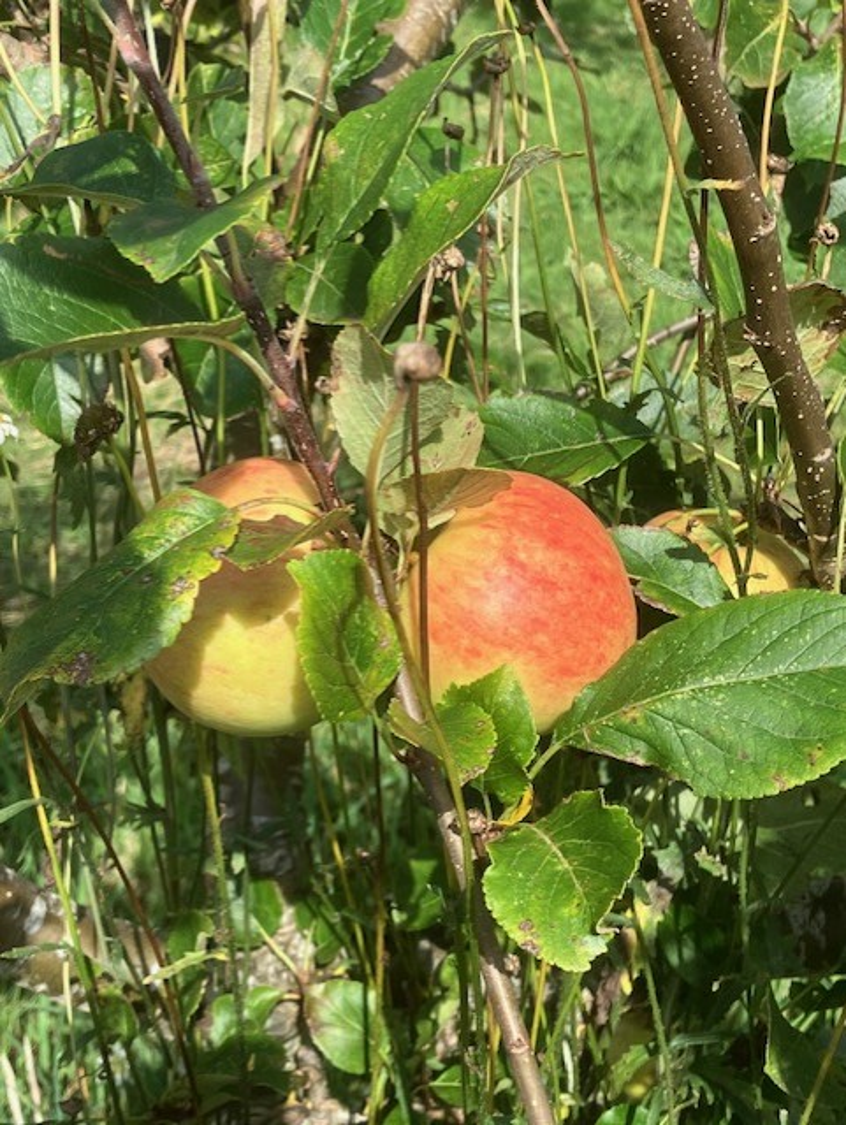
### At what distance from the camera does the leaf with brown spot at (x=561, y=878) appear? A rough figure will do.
Roughly 53 centimeters.

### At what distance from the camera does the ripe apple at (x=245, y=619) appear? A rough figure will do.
Roughly 57 centimeters.

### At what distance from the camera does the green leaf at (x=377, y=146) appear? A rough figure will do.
Roughly 57 centimeters.

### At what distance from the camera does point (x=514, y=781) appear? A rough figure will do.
Roughly 56 centimeters.

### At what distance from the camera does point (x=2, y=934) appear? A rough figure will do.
Roughly 77 centimeters.

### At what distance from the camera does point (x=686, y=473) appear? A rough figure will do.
Roughly 71 centimeters.

